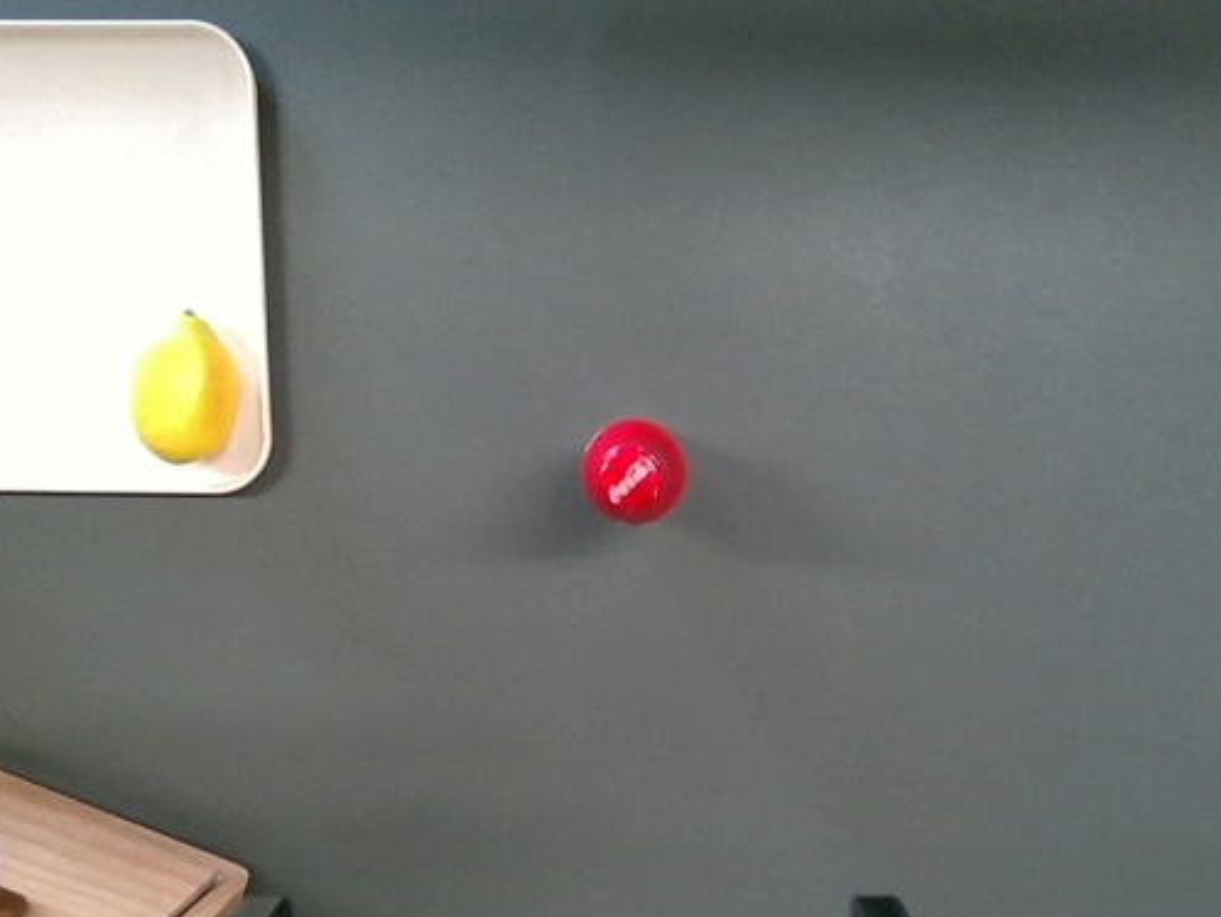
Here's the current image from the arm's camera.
The camera is separated from the tray by 55 cm.
The photo places the coke bottle at a depth of 44 cm.
Edge to edge, the coke bottle spans 5 cm.
